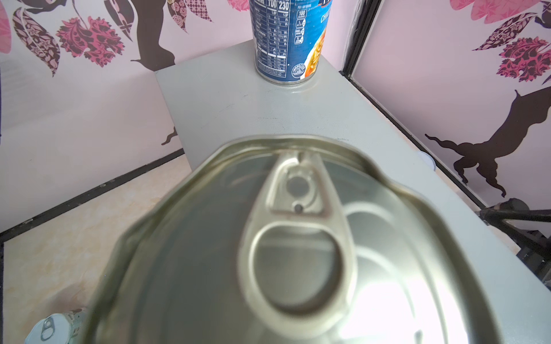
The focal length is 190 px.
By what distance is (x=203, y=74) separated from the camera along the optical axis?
0.791ft

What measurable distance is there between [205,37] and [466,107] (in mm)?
707

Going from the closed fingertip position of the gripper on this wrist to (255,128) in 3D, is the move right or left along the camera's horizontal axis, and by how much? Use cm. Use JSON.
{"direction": "left", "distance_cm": 2.4}

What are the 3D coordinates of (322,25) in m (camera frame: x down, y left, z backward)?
(-0.127, -0.043, -0.189)

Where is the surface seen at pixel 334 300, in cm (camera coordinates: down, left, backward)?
(9.3, -4.0, -14.0)

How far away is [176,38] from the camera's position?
0.412 meters

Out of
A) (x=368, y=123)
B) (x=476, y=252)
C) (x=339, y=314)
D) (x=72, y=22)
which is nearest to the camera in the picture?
(x=339, y=314)

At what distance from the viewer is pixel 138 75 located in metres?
0.421

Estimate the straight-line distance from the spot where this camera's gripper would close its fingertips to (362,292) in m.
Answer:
0.087

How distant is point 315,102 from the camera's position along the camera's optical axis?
0.228 m

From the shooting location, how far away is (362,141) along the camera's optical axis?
0.206m

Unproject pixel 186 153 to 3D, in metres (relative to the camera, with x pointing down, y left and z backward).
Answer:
(-0.009, 0.093, -0.195)

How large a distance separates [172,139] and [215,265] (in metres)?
0.538

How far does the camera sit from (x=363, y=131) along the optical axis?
0.695ft

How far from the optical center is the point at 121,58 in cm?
38.3

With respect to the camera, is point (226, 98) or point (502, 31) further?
point (502, 31)

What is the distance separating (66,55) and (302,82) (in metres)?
0.422

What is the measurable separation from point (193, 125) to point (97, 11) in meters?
0.306

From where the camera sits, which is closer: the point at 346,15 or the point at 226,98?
the point at 226,98

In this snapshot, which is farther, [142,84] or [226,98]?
[142,84]

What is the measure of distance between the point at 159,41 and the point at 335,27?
535mm

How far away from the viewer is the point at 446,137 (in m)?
0.609

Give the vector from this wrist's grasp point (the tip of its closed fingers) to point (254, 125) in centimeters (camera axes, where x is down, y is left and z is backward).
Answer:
(-9.0, 2.5, -11.7)

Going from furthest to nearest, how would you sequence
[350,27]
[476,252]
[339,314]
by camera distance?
[350,27], [476,252], [339,314]

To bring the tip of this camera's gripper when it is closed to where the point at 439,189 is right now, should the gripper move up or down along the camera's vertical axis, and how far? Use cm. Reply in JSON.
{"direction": "up", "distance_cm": 2.7}

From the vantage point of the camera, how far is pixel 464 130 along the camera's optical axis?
0.558 metres

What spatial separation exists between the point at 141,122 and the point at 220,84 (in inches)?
15.29
